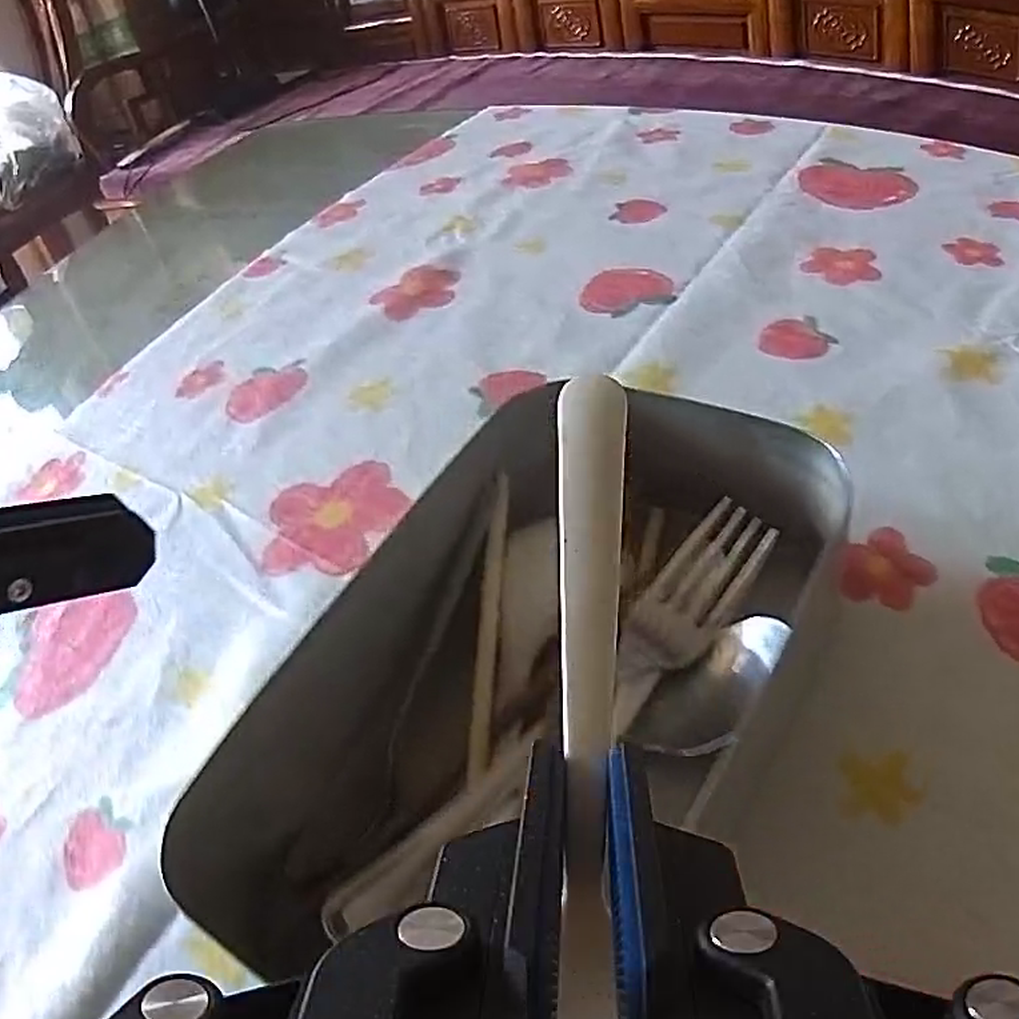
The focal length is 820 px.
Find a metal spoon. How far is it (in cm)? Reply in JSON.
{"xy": [696, 712], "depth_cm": 24.7}
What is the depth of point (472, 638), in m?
0.282
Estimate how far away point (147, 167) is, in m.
1.250
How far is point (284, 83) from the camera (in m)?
1.473
